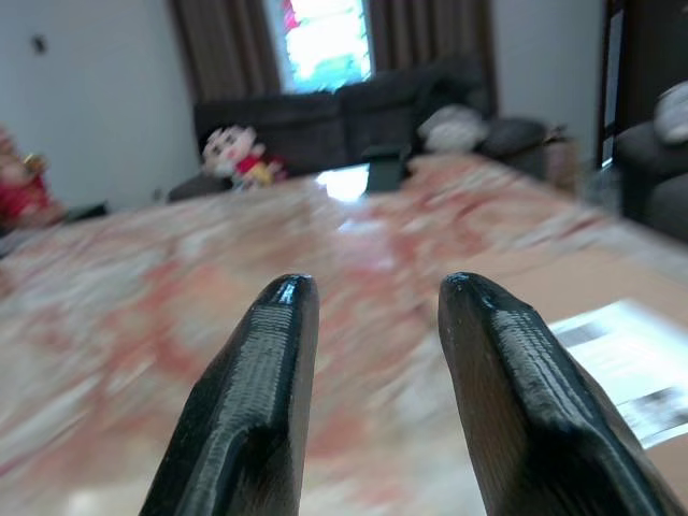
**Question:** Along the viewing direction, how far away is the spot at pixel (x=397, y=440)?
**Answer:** about 24.5 centimeters

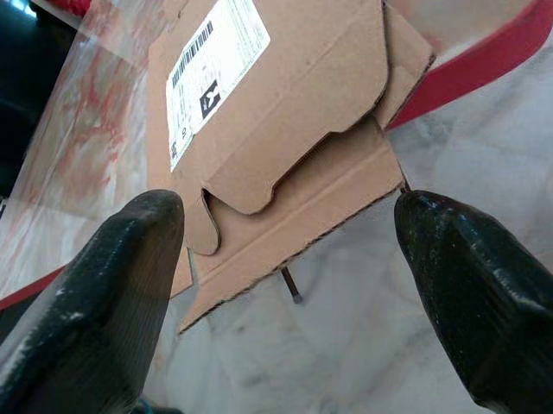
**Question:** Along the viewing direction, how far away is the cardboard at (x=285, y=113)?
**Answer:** about 13.2 centimeters

